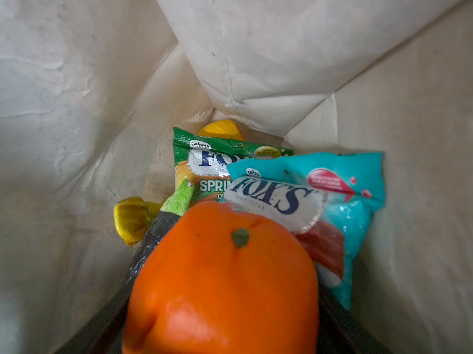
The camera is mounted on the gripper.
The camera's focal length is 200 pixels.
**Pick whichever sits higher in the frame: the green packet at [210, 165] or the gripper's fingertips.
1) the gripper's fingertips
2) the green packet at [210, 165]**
2

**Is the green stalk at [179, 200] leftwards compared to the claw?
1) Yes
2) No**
1

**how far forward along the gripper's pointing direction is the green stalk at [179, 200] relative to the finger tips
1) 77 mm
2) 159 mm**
1

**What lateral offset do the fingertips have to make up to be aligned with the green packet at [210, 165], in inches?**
left by 0.5 in

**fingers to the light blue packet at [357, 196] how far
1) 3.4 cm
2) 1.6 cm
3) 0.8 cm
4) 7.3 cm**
4

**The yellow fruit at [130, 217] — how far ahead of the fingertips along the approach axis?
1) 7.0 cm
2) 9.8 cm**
1

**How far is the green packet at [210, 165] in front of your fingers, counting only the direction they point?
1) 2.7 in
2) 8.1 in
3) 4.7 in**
3

